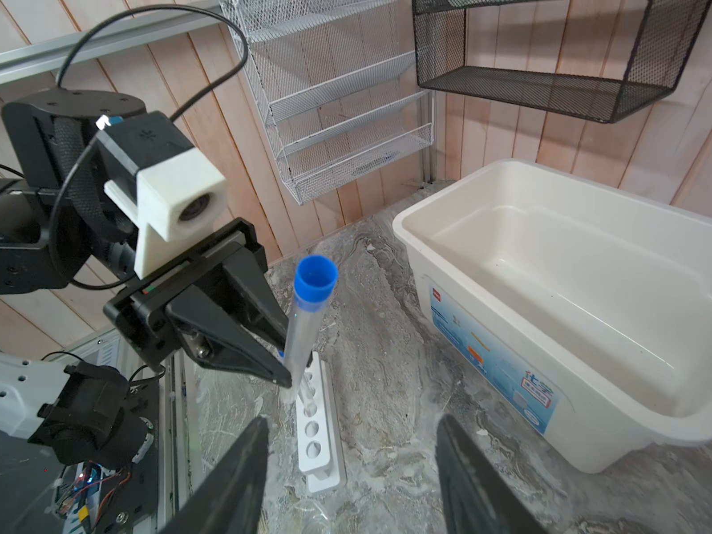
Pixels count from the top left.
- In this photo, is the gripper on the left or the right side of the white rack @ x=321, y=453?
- right
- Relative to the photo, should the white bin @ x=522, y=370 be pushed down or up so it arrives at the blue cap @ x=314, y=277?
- up
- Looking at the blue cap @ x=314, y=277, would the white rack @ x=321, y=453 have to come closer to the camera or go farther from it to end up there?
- closer
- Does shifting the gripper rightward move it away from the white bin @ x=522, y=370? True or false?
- false
